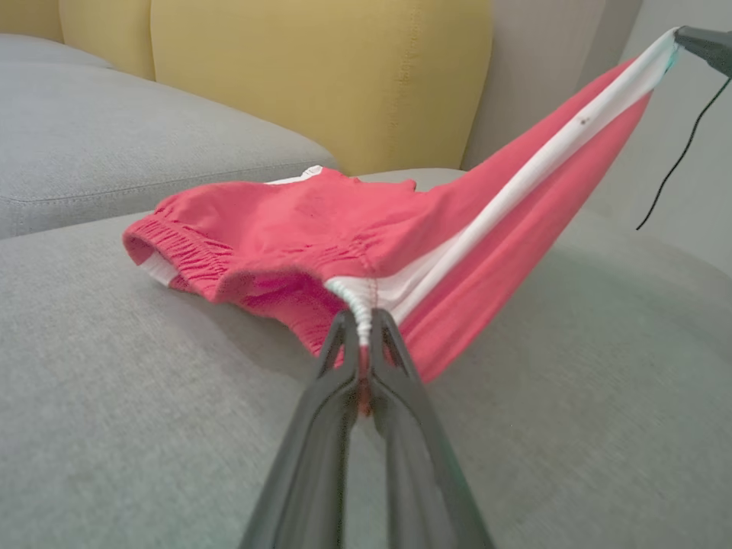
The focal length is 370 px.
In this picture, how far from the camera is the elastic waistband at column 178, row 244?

17.9 centimeters.

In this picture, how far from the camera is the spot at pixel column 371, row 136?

74.7 centimeters.

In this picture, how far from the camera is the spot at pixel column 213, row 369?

16.2 centimeters.

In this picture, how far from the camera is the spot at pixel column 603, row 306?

28.6 centimeters.

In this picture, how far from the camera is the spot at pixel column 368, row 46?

69.5 centimeters.

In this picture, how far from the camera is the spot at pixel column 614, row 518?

14.2 centimeters.

